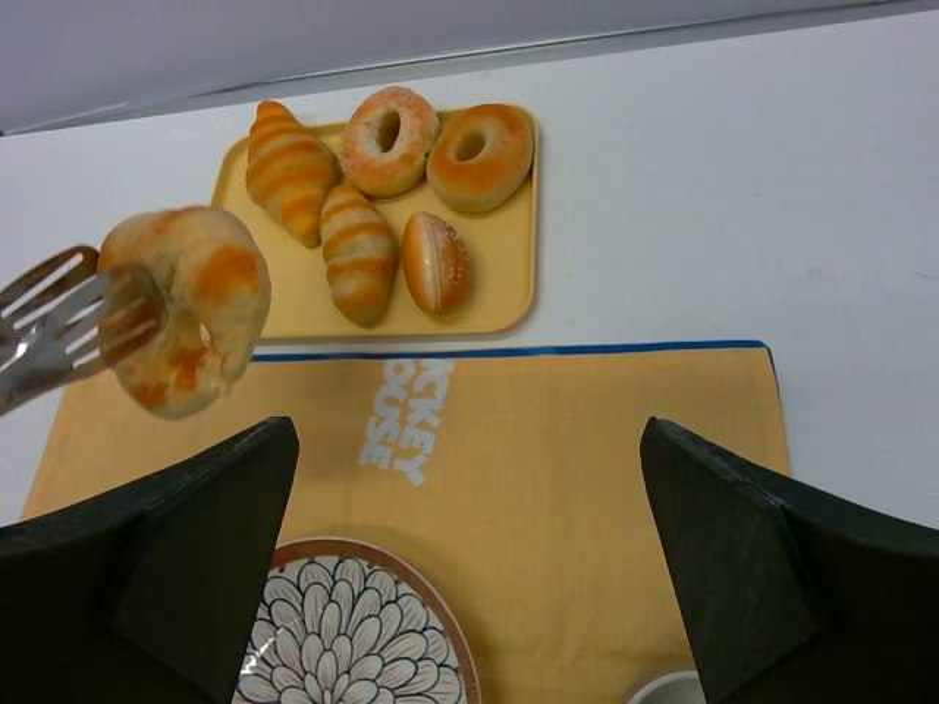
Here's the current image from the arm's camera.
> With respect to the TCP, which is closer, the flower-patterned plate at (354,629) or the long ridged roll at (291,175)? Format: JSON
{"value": "flower-patterned plate"}
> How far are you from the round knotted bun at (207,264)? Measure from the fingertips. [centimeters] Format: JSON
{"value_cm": 18.8}
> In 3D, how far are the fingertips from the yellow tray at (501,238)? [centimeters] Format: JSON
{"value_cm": 33.6}
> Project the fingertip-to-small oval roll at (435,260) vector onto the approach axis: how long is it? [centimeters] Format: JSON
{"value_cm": 24.0}
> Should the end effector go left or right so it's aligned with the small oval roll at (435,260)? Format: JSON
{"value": "left"}
